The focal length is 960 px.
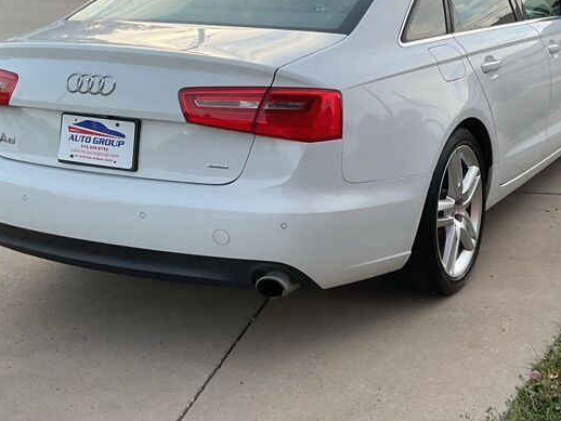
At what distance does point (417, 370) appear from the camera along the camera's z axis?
369cm

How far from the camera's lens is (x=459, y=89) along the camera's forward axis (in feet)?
13.9

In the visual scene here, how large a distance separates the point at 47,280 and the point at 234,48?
1.64 metres

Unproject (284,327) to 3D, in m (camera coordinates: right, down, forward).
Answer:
(0.02, 0.49, 4.13)

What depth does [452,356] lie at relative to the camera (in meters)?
3.78

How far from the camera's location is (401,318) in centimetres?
417

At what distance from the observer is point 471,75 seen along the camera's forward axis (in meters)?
4.36

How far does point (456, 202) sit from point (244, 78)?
4.24 ft

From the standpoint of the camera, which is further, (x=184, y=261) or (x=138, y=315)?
(x=138, y=315)

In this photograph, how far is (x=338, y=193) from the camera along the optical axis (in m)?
3.61

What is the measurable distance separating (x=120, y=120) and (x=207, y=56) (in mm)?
417

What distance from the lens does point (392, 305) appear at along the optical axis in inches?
170

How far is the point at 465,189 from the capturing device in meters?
4.37

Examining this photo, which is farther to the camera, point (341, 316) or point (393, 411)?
point (341, 316)

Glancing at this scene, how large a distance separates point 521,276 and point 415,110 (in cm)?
114

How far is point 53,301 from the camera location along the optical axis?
4.46 m

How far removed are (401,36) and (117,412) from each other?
1899 millimetres

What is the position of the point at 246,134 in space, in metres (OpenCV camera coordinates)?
(-0.12, -0.28, 3.53)

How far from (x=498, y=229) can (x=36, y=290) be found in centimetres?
242

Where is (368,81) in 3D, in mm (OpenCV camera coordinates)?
(343, -502, 3720)
